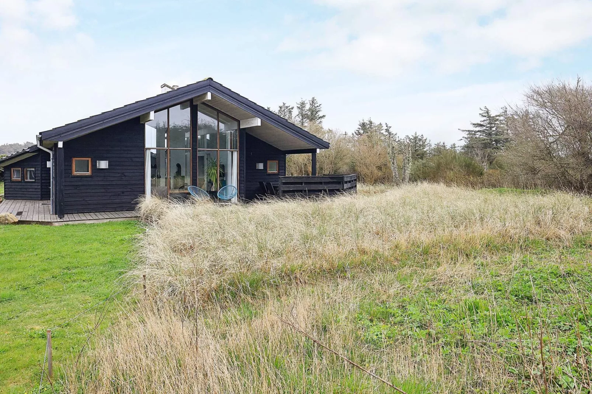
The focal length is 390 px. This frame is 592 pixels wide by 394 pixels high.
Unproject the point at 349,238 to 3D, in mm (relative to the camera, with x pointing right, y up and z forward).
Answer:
(784, -612, 5688)

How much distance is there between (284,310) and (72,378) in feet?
5.28

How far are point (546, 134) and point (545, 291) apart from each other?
451 inches

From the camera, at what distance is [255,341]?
282cm

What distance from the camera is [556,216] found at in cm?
716

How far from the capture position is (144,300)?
12.4ft

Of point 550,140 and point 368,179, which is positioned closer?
point 550,140

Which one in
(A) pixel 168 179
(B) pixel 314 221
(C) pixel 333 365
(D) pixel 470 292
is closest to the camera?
(C) pixel 333 365

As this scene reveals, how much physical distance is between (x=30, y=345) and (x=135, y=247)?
292 centimetres

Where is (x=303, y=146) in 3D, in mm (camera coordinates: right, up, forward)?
(271, 1722, 13312)

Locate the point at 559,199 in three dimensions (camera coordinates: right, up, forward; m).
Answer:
(5.75, -0.06, 8.50)

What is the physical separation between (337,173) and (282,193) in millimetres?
10832

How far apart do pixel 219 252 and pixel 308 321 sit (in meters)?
1.89

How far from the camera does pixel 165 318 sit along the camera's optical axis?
127 inches

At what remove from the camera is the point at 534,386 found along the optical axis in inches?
85.7

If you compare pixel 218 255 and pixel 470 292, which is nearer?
pixel 470 292

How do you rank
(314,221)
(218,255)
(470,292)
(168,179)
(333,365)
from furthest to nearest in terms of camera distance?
(168,179) > (314,221) > (218,255) > (470,292) > (333,365)

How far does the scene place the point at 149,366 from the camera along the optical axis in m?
2.59

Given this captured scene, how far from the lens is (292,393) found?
2.20 metres

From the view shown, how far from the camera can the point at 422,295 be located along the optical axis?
3791 millimetres

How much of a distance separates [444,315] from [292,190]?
8114mm

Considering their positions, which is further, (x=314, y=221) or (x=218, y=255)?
(x=314, y=221)

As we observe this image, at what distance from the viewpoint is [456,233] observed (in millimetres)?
6273
